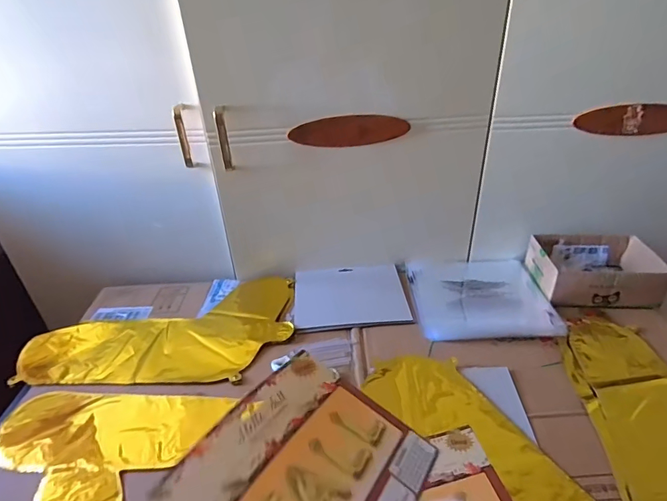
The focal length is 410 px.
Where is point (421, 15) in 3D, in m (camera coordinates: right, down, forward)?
(0.140, -0.372, 0.657)

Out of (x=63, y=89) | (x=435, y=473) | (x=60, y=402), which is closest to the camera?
(x=435, y=473)

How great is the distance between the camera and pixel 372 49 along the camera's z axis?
2.316 feet

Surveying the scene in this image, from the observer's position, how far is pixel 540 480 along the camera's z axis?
465 millimetres

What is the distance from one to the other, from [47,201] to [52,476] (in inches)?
24.56

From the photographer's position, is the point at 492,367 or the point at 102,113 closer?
the point at 492,367

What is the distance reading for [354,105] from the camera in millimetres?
751

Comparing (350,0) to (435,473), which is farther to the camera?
(350,0)

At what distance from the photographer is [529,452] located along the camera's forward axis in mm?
491

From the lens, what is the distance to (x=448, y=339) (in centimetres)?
66.0

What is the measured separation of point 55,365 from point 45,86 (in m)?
0.580

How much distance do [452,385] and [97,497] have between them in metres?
0.450

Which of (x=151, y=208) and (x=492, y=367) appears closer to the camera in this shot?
(x=492, y=367)

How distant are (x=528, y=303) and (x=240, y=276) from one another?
1.749 feet

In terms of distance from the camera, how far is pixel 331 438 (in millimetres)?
357

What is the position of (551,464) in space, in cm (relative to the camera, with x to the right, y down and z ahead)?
(25.3, 24.8, 48.0)

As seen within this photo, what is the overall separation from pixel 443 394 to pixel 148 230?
80.5 centimetres

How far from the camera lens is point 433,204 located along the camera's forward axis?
2.593ft

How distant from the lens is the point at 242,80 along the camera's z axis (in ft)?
2.286

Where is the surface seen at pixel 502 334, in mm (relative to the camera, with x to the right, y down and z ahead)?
(269, 134, 661)

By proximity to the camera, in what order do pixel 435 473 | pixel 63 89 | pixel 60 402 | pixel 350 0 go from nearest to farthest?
pixel 435 473 < pixel 60 402 < pixel 350 0 < pixel 63 89

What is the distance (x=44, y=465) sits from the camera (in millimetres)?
497

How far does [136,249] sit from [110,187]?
16.0 centimetres
